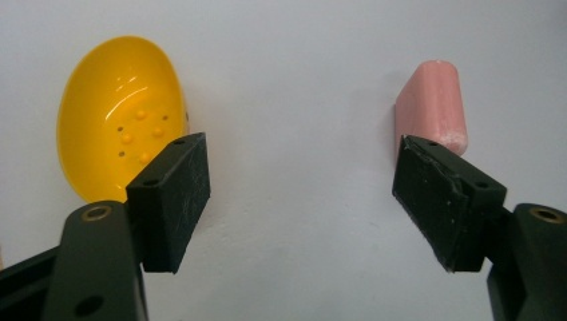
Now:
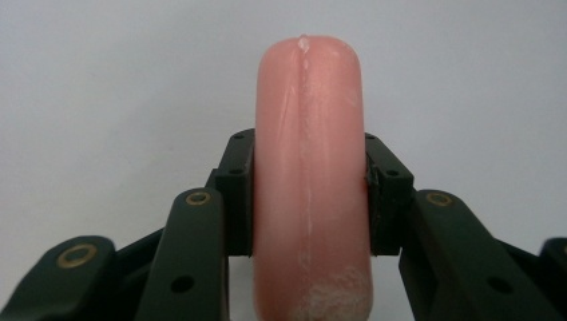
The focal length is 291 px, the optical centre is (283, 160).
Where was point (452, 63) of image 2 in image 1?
[505, 95]
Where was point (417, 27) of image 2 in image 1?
[484, 74]
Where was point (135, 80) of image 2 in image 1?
[327, 72]
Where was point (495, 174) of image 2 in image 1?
[533, 155]
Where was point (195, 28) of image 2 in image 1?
[359, 54]
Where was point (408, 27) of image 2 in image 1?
[479, 73]
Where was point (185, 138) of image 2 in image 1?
[353, 103]
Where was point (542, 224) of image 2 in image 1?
[565, 187]
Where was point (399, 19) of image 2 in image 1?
[473, 68]
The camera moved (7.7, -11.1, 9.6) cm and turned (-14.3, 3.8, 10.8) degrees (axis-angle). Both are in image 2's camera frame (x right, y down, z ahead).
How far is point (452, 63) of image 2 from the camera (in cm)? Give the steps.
In image 1: (505, 95)
Lens distortion: small
Without the rotation = (505, 95) rotated by (14.3, -3.8, -10.8) degrees = (474, -25)
Parallax in y = -25 − 63 = -88 px
Pixels from centre = -25 − 160 = -185 px
Depth = (focal length × move down − pixels from centre × move ahead) ÷ parallax = (291 × (-11.1) − (-185) × 9.6) ÷ (-88) = (-3230.1 − (-1776)) ÷ (-88) = -1454.1 ÷ (-88) = 16.5 cm
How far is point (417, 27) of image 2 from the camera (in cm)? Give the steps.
In image 1: (484, 74)
Lens distortion: small
Without the rotation = (484, 74) rotated by (14.3, -3.8, -10.8) degrees = (452, -47)
Parallax in y = -47 − 27 = -74 px
Pixels from centre = -47 − 160 = -207 px
Depth = (focal length × move down − pixels from centre × move ahead) ÷ parallax = (291 × (-11.1) − (-207) × 9.6) ÷ (-74) = (-3230.1 − (-1987.2)) ÷ (-74) = -1242.9 ÷ (-74) = 16.8 cm
